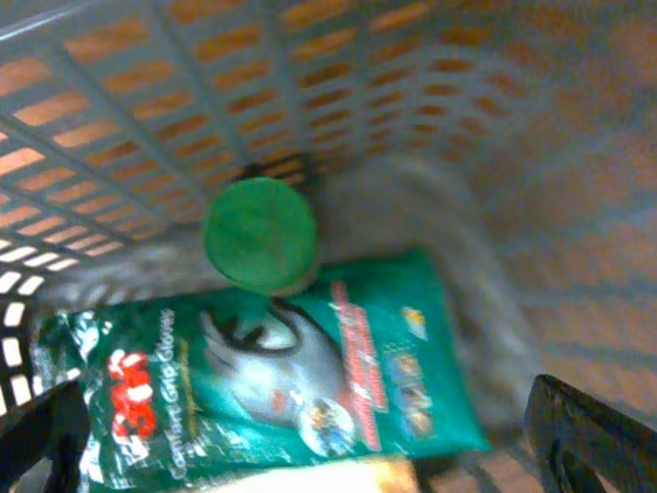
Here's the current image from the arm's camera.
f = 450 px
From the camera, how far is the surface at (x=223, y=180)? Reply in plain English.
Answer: About 0.282 meters from the camera.
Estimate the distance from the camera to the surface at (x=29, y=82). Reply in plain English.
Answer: About 0.154 meters.
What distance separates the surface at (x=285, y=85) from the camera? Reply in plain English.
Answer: The depth is 0.209 meters.
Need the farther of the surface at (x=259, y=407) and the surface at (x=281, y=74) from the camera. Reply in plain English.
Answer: The surface at (x=259, y=407) is further.
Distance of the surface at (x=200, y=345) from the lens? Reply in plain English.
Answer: I'd estimate 0.308 meters.
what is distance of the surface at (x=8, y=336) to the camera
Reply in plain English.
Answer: It's 0.312 meters away.
